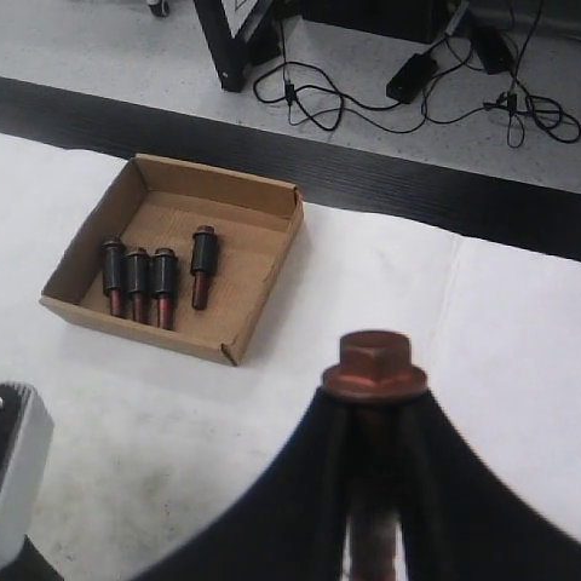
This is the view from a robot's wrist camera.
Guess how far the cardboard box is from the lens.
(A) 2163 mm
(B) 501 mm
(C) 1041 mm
B

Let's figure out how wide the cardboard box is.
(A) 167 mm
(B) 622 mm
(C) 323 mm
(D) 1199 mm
A

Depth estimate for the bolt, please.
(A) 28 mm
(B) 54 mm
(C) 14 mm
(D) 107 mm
D

